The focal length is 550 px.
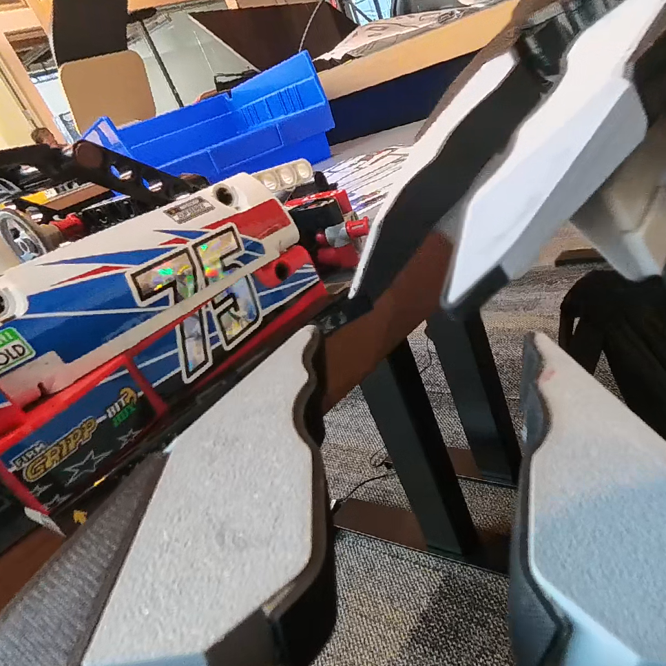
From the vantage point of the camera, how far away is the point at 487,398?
0.884 m

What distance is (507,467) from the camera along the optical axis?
95.4 centimetres

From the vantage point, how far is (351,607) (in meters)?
0.925

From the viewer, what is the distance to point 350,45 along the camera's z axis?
749 mm

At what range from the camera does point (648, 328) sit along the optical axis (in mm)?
730

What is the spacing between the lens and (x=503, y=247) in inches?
4.77

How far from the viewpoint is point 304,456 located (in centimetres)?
9.2

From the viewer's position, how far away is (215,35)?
105.4cm
